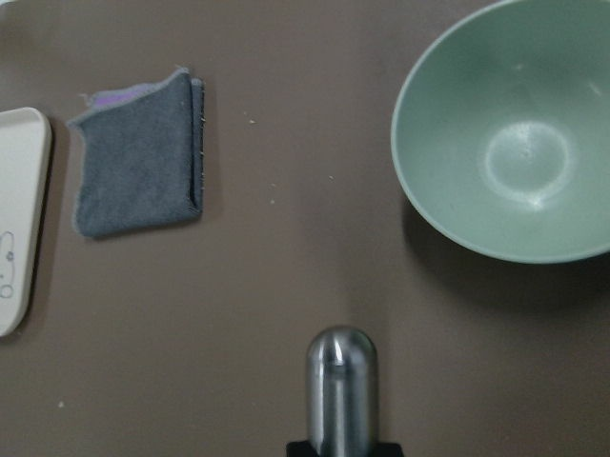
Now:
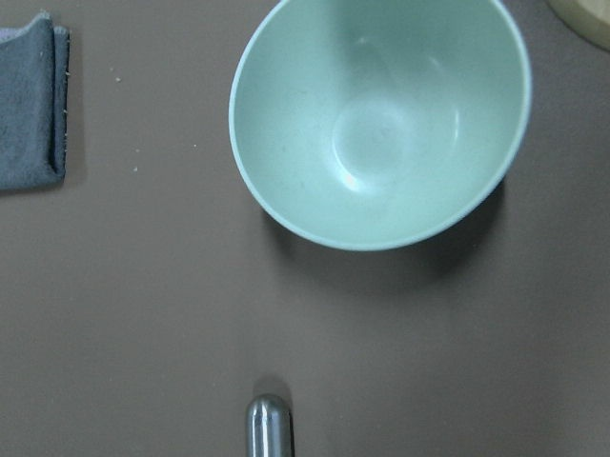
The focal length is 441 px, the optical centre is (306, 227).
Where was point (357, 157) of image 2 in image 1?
[504, 178]
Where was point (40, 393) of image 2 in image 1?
[181, 421]
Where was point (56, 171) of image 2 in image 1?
[196, 207]
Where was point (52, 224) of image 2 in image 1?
[191, 256]
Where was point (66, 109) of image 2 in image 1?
[202, 151]
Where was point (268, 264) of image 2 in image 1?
[413, 287]
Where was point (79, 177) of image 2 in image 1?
[217, 212]
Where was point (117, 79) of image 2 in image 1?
[251, 121]
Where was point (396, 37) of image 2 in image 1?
[541, 63]
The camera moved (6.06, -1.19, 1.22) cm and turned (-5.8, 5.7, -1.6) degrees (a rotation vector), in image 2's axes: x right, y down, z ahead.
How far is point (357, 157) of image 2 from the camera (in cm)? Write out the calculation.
In image 1: (504, 178)
Lens distortion: small
With the camera's turn undone = (504, 178) rotated by (5.8, -5.7, 1.6) degrees = (458, 140)
Disparity in x = 458 − 357 = 101 px
Pixels from centre = 458 − 306 = 152 px
Depth = (focal length × move right − pixels from centre × move ahead) ÷ disparity = (441 × 6.06 − 152 × 1.22) ÷ 101 = (2672.46 − 185.44) ÷ 101 = 2487.02 ÷ 101 = 24.6 cm
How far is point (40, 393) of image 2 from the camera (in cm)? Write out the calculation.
In image 1: (181, 421)
Lens distortion: small
With the camera's turn undone = (181, 421) rotated by (5.8, -5.7, 1.6) degrees = (133, 371)
Disparity in x = 133 − 40 = 93 px
Pixels from centre = 133 − 306 = -173 px
Depth = (focal length × move right − pixels from centre × move ahead) ÷ disparity = (441 × 6.06 − (-173) × 1.22) ÷ 93 = (2672.46 − (-211.06)) ÷ 93 = 2883.52 ÷ 93 = 31.0 cm
